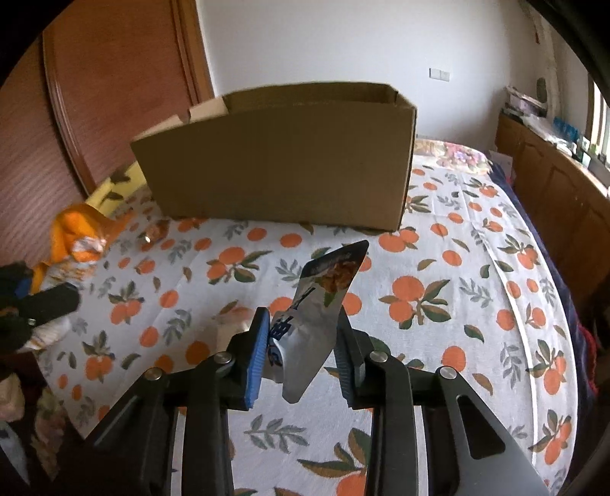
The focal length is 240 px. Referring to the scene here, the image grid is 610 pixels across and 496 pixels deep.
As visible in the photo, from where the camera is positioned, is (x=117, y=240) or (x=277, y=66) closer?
(x=117, y=240)

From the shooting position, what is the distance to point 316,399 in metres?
0.124

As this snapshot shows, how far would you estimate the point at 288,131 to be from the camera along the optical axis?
0.555ft

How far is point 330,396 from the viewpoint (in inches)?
4.89

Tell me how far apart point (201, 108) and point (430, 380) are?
1.421 ft

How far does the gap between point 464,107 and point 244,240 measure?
6.882 ft

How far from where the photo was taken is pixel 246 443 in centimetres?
10.5

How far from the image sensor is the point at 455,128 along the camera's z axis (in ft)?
4.726

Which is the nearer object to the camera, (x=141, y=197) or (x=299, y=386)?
(x=299, y=386)

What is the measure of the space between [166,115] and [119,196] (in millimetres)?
535

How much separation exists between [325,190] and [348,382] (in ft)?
0.548

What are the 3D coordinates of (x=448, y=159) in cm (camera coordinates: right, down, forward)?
(71.5, -44.9, 89.7)

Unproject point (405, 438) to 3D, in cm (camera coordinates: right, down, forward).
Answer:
(2.8, 4.8, 4.2)

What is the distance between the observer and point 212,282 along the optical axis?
0.656 ft

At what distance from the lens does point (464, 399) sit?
52 millimetres

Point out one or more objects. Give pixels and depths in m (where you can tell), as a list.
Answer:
- silver snack pouch (320,305): 0.111 m
- box (282,160): 0.192 m
- orange bag (80,236)

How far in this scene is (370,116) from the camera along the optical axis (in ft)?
0.476

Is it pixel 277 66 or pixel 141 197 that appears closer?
pixel 141 197
